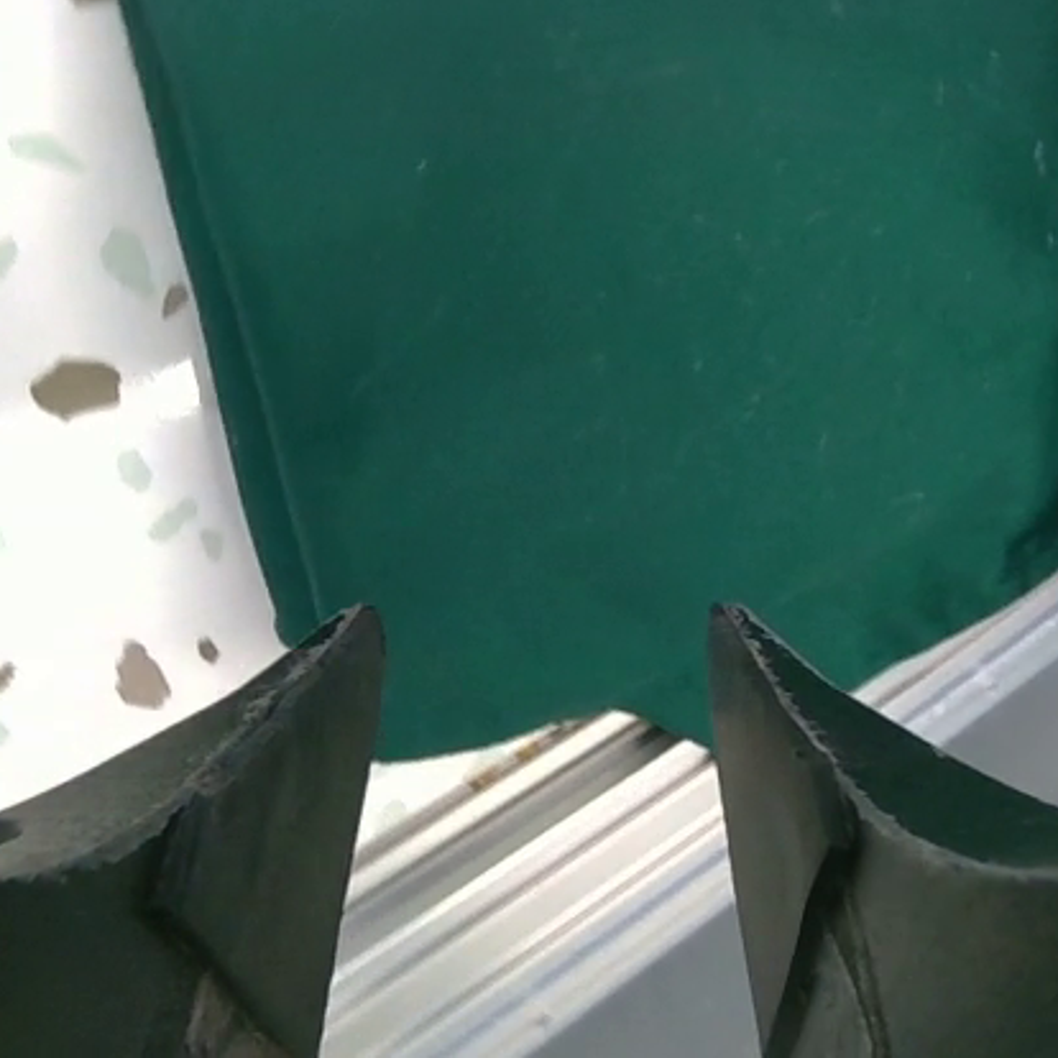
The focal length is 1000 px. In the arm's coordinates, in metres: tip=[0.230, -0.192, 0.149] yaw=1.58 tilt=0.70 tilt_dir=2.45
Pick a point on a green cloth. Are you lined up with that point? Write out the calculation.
Green cloth: at (655, 228)
Where the gripper would land if lowered vertically: (379, 457)
Gap right in the image ≈ 0.069 m
Gap up in the image ≈ 0.046 m
Image right, in the arm's axes = (cos(yaw), sin(yaw)) = (cos(1.58), sin(1.58)) = (-0.009, 1.000)
Image up, in the arm's axes = (-sin(yaw), cos(yaw)) = (-1.000, -0.009)
Move = gap right · image right + gap up · image up = 0.069 · (-0.009, 1.000) + 0.046 · (-1.000, -0.009) = (-0.047, 0.069) m
New position = tip + move = (0.230, -0.192) + (-0.047, 0.069) = (0.183, -0.123) m
Distance to move = √((-0.047)² + 0.069²) = 0.083 m
Lined up (within 0.02 m)? 0.083 ≥ 0.02, so no
